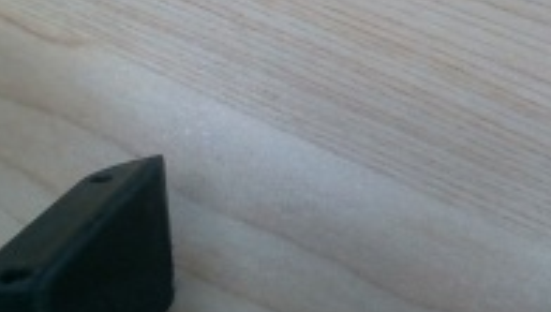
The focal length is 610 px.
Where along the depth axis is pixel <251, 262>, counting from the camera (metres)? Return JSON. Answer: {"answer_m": 0.106}
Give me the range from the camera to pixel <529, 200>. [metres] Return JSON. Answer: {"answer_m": 0.105}
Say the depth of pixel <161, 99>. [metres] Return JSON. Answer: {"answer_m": 0.124}
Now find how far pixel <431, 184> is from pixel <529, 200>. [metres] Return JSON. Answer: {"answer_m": 0.018}
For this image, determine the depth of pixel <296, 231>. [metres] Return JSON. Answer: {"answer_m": 0.108}
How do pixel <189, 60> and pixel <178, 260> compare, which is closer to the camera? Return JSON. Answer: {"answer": "pixel <178, 260>"}
